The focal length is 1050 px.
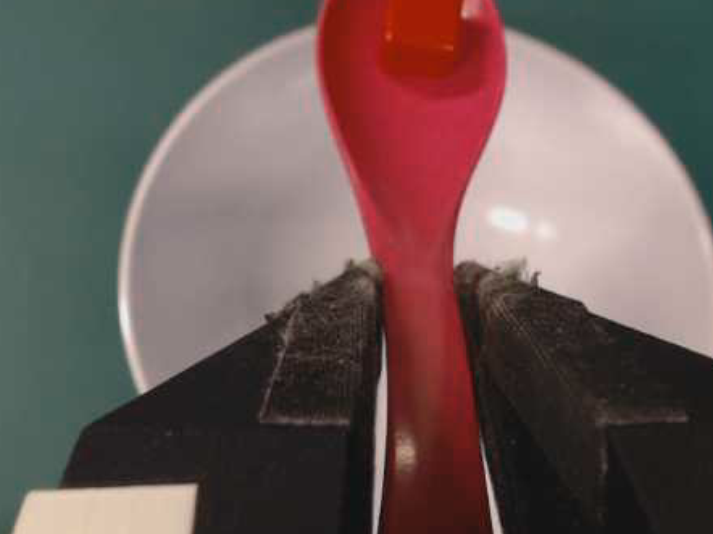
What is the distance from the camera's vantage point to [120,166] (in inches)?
13.29

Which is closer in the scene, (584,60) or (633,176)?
(633,176)

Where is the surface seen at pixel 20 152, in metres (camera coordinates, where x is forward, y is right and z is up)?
(0.336, -0.108, 0.037)

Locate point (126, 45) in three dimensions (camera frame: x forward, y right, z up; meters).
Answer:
(0.353, -0.078, 0.075)

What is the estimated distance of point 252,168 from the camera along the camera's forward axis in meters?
0.295

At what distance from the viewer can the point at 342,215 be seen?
320 mm

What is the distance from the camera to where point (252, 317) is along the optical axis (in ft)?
0.993

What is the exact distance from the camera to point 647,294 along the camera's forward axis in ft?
0.956

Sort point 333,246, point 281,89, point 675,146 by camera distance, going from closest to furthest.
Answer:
point 281,89 < point 333,246 < point 675,146

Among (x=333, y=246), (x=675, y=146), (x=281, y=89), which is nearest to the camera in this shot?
(x=281, y=89)

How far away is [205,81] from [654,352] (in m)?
0.267

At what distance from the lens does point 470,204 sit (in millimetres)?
320

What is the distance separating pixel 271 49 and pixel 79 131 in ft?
0.305

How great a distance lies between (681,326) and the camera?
0.914 feet

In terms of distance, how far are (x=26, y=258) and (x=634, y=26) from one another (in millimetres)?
225

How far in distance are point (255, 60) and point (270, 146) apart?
0.093ft

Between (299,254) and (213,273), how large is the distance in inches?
1.29

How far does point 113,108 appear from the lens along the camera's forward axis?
1.130ft

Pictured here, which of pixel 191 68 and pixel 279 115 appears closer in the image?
pixel 279 115

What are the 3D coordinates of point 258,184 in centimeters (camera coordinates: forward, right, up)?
(29.9, -2.8, 2.4)

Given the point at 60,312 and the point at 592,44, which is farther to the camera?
the point at 592,44

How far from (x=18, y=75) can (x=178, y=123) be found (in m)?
0.105

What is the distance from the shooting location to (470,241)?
322 mm
